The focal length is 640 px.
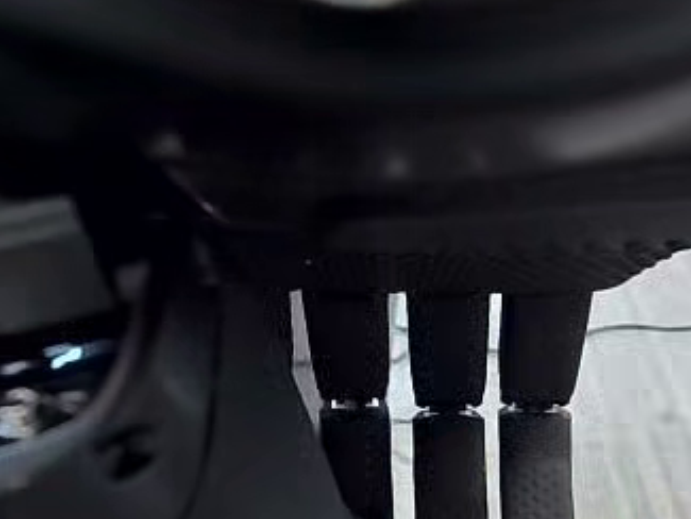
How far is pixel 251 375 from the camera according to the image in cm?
6.7

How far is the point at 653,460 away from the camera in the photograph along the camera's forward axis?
65.1 cm

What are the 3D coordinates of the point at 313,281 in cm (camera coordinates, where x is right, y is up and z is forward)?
(-0.3, -0.3, 7.1)

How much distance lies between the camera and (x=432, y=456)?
0.14 meters

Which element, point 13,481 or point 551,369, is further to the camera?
point 551,369

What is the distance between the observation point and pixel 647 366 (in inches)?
30.30

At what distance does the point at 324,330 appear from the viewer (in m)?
0.14

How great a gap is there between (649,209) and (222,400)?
0.04m

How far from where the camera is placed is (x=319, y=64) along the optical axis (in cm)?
5.1

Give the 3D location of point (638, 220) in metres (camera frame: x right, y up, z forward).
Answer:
(0.029, 0.004, 0.062)

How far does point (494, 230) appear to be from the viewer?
61 millimetres

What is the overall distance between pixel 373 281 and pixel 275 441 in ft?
0.07

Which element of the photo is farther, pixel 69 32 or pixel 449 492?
pixel 449 492

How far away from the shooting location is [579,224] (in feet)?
0.20

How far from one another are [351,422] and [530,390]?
4.1 cm

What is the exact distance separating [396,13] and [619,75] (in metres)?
0.02

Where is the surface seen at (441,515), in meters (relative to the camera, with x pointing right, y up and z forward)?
(0.020, -0.055, 0.130)

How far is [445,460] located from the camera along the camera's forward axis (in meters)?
0.13

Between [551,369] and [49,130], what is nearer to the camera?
[49,130]

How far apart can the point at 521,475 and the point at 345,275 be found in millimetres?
79
